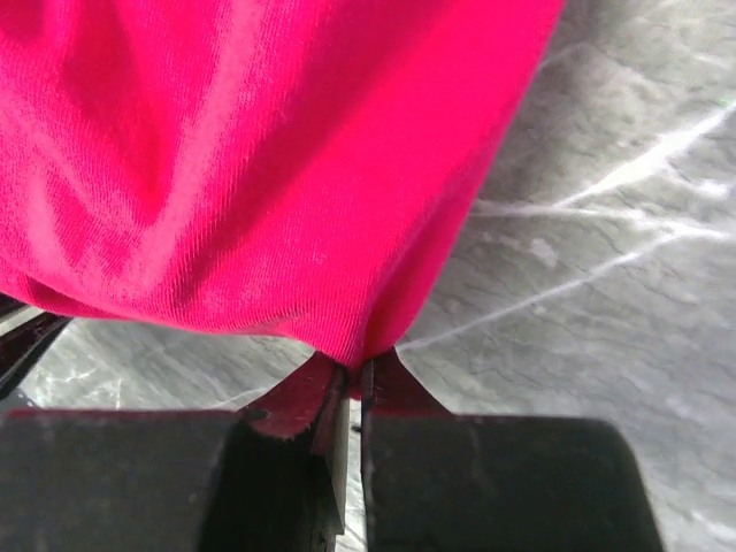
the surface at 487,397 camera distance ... 156 millimetres.
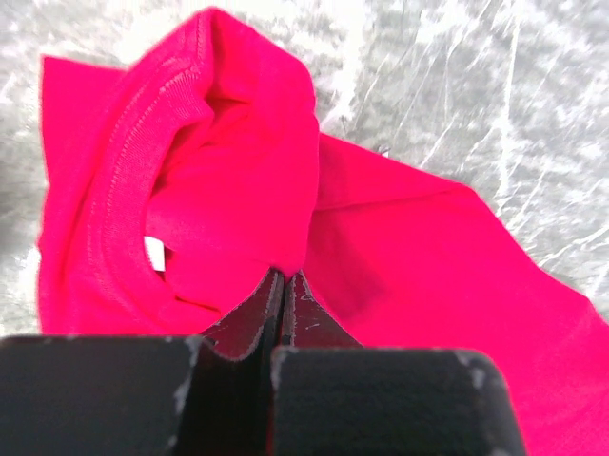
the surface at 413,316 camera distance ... 246 millimetres.
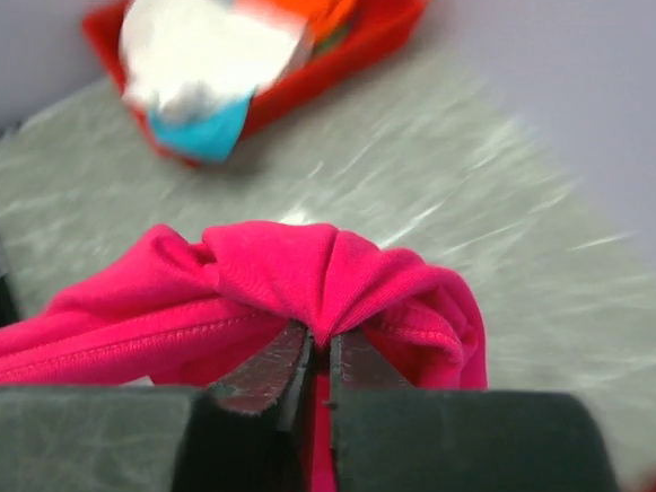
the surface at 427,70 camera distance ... 646 millimetres.
